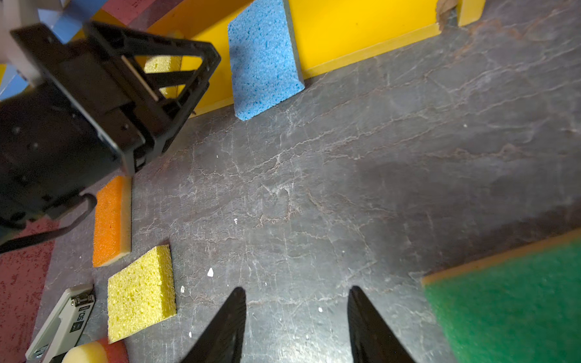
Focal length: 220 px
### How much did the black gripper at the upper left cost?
I can't tell its price from a photo.

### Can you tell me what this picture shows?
A black robotic gripper reaches over a grey, stone-patterned surface with several colourful sponge-like pieces lying around its edges.

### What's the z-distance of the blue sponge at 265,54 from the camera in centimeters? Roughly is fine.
21

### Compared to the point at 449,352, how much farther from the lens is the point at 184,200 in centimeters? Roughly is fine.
15

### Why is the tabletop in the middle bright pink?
The tabletop isn't pink; it's grey with a stone-like pattern.

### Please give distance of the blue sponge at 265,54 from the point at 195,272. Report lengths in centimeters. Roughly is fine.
23

